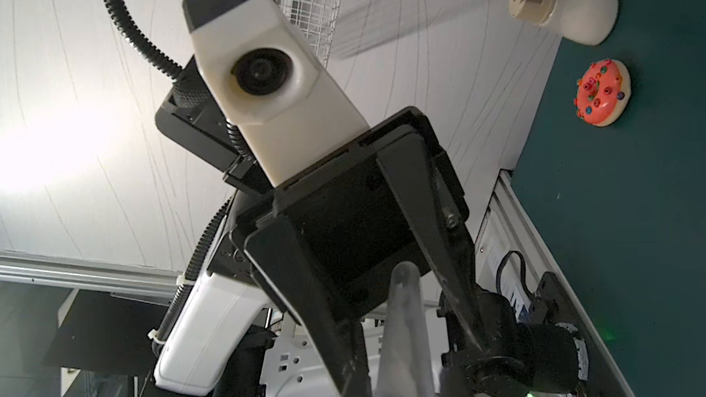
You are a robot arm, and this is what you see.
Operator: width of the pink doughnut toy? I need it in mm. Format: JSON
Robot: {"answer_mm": 58}
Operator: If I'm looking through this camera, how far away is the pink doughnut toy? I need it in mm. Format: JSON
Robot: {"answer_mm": 461}
